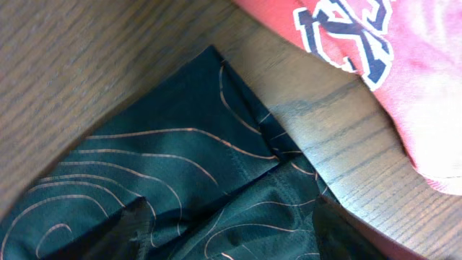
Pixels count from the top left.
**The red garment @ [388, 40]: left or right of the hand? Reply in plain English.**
The red garment is positioned to the gripper's right.

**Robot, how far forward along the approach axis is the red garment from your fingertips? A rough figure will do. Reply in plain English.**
In the pointing direction, the distance still to close between the jaws and the red garment is 5 centimetres.

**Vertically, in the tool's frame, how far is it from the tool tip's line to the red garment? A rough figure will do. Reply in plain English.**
Viewed through the wrist-mounted camera, the red garment is displaced vertically from the gripper's boresight by 6 centimetres up.

